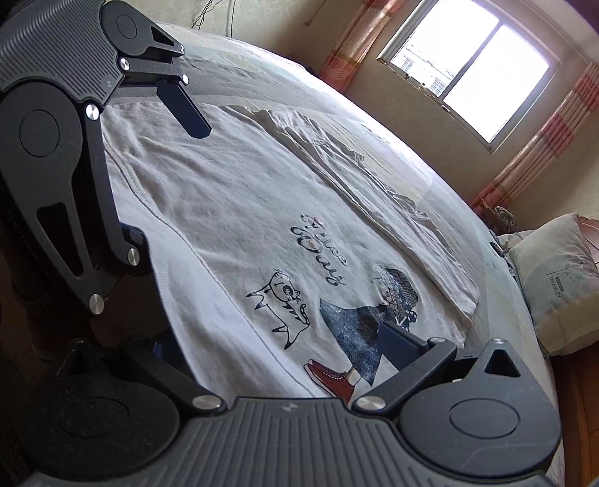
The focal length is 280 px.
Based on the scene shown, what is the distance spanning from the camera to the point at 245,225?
0.24 metres

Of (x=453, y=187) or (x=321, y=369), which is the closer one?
(x=321, y=369)

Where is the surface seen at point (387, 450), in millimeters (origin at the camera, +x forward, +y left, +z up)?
(42, -19, -37)

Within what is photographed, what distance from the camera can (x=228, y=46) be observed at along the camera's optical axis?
0.88m

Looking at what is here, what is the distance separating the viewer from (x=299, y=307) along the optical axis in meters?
0.21

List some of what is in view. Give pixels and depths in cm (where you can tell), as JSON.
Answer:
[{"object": "cream folded garment", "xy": [374, 209], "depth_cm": 40.6}, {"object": "bed", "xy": [374, 124]}, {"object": "window", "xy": [471, 63]}, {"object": "pillow", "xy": [558, 281]}, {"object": "white T-shirt", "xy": [232, 209], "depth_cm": 24.5}]

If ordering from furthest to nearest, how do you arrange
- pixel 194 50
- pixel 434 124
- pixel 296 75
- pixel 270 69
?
1. pixel 434 124
2. pixel 296 75
3. pixel 270 69
4. pixel 194 50

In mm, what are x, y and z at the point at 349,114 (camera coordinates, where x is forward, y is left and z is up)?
(952, -229, 545)

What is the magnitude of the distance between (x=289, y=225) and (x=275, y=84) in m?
0.62

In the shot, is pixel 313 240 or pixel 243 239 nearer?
pixel 243 239

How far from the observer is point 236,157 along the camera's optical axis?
308 mm

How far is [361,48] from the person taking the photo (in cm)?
207.2

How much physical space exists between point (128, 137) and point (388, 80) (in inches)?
109.14

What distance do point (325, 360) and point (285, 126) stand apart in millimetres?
410

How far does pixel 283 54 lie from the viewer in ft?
7.44

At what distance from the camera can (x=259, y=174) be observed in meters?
0.31

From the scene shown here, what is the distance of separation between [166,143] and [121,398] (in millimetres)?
273

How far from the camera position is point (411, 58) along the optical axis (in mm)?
2066
